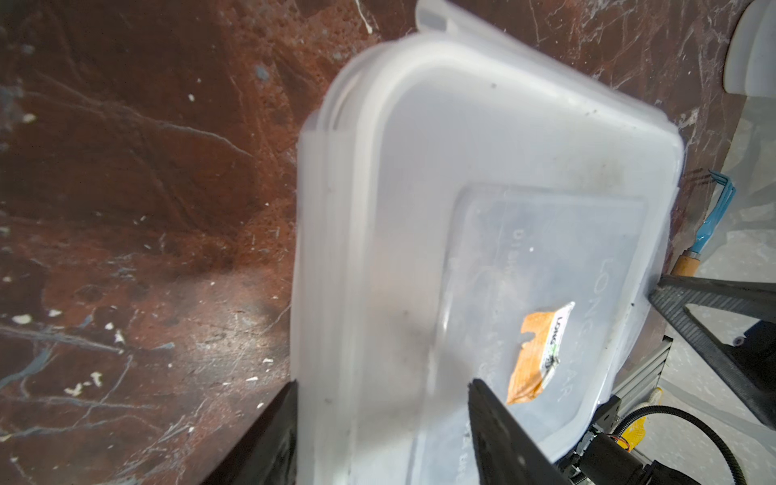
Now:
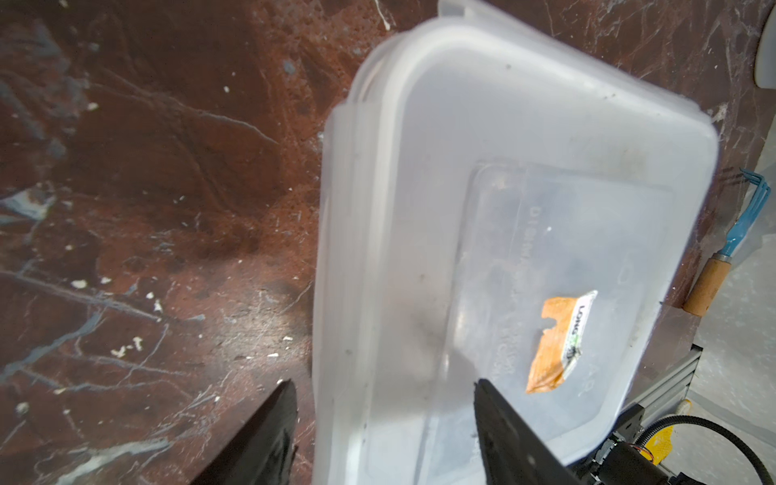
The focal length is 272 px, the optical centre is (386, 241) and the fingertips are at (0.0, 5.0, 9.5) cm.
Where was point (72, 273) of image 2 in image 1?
[12, 308]
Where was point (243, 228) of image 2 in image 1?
[215, 247]
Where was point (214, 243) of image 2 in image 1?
[182, 266]
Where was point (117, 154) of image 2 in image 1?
[63, 172]
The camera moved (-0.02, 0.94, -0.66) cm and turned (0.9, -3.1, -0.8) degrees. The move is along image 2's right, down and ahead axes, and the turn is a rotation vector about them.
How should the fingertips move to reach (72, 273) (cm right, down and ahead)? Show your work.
Same point in image 1: (12, 308)
Lens distortion: small
Corrected for the turn = (12, 308) rotated by (-0.9, 3.1, 0.8) degrees = (50, 303)
Shift in y = 303 − 273 = 30 px
Pixels from centre = 303 − 241 = 62 px
Depth = (focal length × move down − pixels from centre × move ahead) ÷ shift = (272 × 0.94 − 62 × (-0.66)) ÷ 30 = (255.68 − (-40.92)) ÷ 30 = 296.6 ÷ 30 = 9.9 cm
Right of the camera = (x − centre x) × depth ÷ focal length = (72 − 386) × 9.9 ÷ 272 = -11.4 cm
Down from the camera = (y − centre y) × depth ÷ focal length = (273 − 241) × 9.9 ÷ 272 = 1.2 cm
Offset = (right, down, depth) − fingertips = (-11.4, 1.2, 9.9) − (0.0, 5.0, 9.5) = (-11.4, -3.8, 0.4) cm
Is that point where the fingertips would close? no
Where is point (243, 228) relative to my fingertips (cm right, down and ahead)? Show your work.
Same point in image 1: (215, 247)
Lens distortion: small
Corrected for the turn = (215, 247) rotated by (-0.9, 3.1, 0.8) degrees = (235, 249)
Shift in y = 249 − 228 = 21 px
Pixels from centre = 249 − 241 = 8 px
Depth = (focal length × move down − pixels from centre × move ahead) ÷ shift = (272 × 0.94 − 8 × (-0.66)) ÷ 21 = (255.68 − (-5.28)) ÷ 21 = 260.96 ÷ 21 = 12.4 cm
Right of the camera = (x − centre x) × depth ÷ focal length = (243 − 386) × 12.4 ÷ 272 = -6.5 cm
Down from the camera = (y − centre y) × depth ÷ focal length = (228 − 241) × 12.4 ÷ 272 = -0.6 cm
Offset = (right, down, depth) − fingertips = (-6.5, -0.6, 12.4) − (0.0, 5.0, 9.5) = (-6.5, -5.6, 2.9) cm
Is that point where the fingertips would close? no
